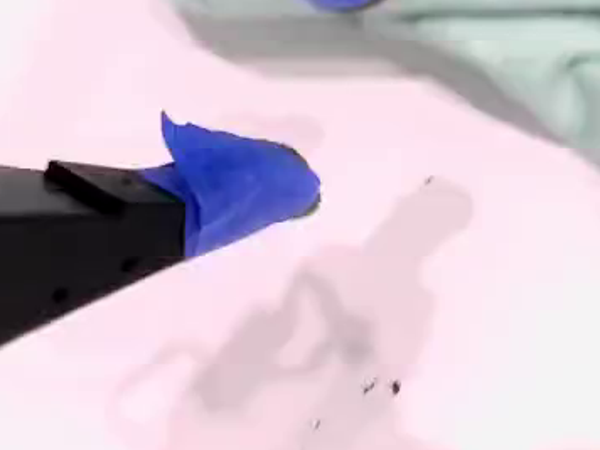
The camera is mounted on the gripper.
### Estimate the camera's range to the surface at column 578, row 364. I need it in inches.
I'd say 5.4 in.

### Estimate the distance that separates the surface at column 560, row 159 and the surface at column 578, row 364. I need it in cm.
Estimated: 4.6 cm.

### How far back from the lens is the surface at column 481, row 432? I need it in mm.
It's 146 mm away.

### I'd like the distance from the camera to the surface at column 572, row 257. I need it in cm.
Approximately 14.2 cm.

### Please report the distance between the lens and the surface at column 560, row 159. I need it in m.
0.146 m, roughly.

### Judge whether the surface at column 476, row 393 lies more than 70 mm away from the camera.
yes

